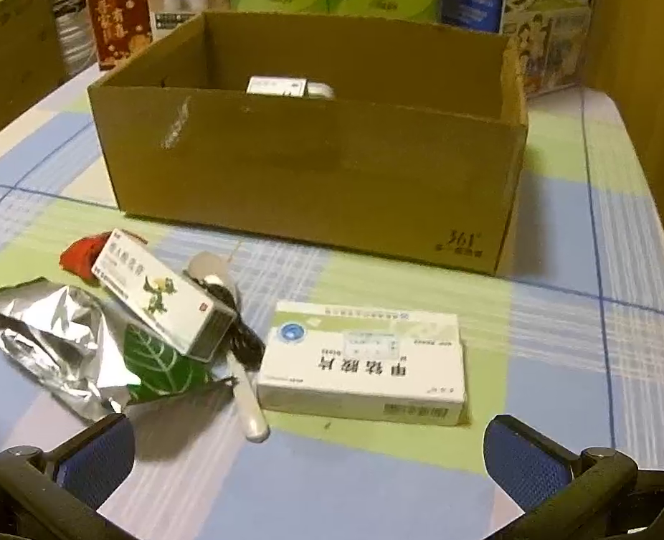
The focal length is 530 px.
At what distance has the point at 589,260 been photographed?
0.43 meters

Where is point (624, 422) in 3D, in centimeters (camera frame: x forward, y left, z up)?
(31.2, -20.0, -10.1)

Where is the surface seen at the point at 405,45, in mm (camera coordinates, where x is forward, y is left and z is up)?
(515, -78, 232)

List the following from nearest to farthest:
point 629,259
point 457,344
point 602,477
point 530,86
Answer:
point 602,477
point 457,344
point 629,259
point 530,86

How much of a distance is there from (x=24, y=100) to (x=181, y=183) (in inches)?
46.06

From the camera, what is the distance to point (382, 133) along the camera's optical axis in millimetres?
357

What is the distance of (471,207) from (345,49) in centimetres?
25.8

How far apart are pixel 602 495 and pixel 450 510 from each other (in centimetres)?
22.7

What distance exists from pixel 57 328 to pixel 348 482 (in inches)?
8.13

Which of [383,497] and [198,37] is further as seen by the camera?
[198,37]

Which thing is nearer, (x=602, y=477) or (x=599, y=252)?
(x=602, y=477)

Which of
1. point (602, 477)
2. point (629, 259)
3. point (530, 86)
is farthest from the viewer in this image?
point (530, 86)

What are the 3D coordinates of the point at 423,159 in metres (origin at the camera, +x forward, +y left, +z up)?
(0.363, -0.064, 0.077)

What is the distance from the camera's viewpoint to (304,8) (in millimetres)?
625

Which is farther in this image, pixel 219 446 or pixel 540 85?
pixel 540 85

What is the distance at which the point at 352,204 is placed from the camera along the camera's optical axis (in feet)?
1.33

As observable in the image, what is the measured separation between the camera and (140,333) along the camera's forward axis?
12.67 inches

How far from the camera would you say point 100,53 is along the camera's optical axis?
727 millimetres

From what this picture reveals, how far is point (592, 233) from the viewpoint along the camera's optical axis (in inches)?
18.19

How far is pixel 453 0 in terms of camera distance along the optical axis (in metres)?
0.59

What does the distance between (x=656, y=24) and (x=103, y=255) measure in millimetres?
782

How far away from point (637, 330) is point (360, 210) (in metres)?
0.24

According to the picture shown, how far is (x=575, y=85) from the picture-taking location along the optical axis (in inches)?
28.40
